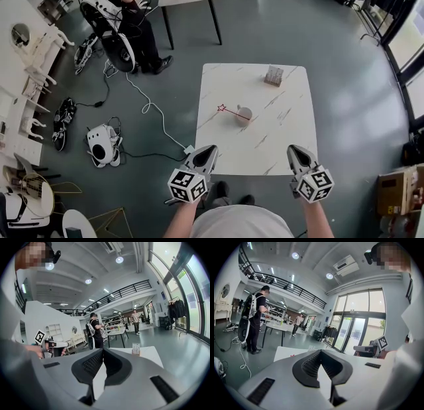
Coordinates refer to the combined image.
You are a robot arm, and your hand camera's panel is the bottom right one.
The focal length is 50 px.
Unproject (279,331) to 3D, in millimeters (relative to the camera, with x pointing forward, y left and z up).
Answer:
(2671, 2567, -378)

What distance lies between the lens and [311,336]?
14.239 ft

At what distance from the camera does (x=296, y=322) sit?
3.024 meters

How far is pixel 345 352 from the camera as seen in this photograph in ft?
8.224

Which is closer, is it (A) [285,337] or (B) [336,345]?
(A) [285,337]

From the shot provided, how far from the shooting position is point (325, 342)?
12.354ft

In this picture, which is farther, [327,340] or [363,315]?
[327,340]

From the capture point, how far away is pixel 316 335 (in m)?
4.226

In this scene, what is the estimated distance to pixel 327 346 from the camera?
127.45 inches

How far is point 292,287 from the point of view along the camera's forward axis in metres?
3.173

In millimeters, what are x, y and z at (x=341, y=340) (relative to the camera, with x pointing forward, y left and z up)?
(2923, -1367, -955)

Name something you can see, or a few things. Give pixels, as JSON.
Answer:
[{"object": "red star", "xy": [291, 356]}]

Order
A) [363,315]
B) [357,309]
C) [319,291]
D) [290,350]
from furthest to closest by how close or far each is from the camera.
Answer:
[319,291], [357,309], [363,315], [290,350]

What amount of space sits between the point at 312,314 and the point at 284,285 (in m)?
4.235

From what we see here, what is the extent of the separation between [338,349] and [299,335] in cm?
296.3

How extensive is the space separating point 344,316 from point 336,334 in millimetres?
1357

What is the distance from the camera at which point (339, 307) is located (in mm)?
3766

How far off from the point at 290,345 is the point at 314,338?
7.842 feet
